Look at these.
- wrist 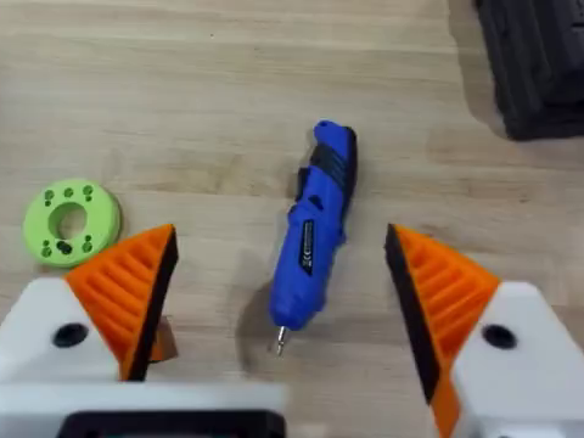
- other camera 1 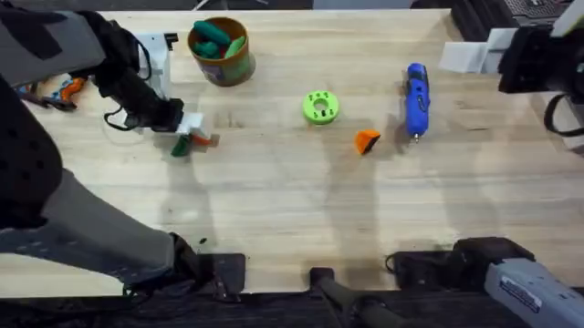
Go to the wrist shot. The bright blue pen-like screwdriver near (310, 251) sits 15.6 in from the camera.
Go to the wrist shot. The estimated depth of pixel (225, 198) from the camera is 17.9 in.
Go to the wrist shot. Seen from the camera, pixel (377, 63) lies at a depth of 19.7 in.
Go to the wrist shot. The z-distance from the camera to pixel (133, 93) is 19.1 in.
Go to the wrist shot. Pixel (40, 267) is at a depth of 17.0 in.
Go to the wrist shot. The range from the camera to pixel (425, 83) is 19.4 in.
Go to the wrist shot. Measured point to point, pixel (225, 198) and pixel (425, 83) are 10.0 in apart.
